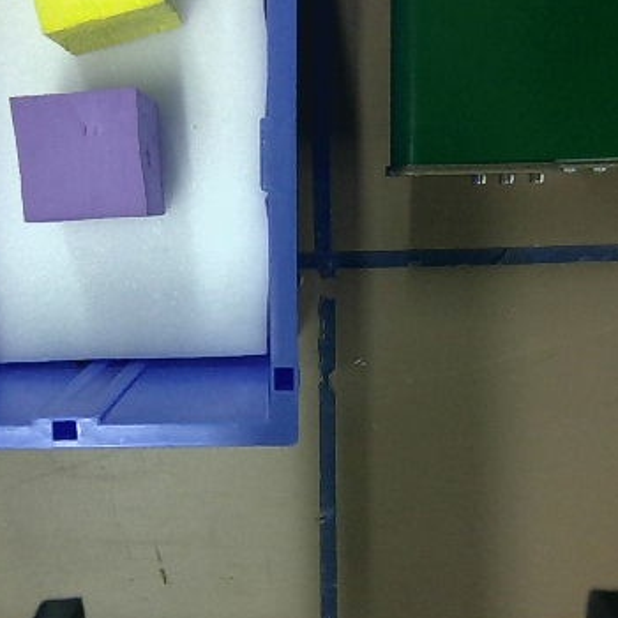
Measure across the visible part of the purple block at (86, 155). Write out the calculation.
Actual size ~ 5.8 cm
Opposite edges: (83, 93), (91, 218)
Apparent size = sqrt((91 - 83)**2 + (218 - 93)**2) = 125 px
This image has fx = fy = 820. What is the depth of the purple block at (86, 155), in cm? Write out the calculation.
Distance from the camera = focal length * actual size / apparent size = 820 * 5.8 / 125 = 38.0 cm
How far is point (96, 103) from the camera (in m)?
0.380
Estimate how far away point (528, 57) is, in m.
0.392
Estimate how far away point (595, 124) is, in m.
0.395
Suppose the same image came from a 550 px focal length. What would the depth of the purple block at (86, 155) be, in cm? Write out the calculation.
Distance from the camera = focal length * actual size / apparent size = 550 * 5.8 / 125 = 25.5 cm
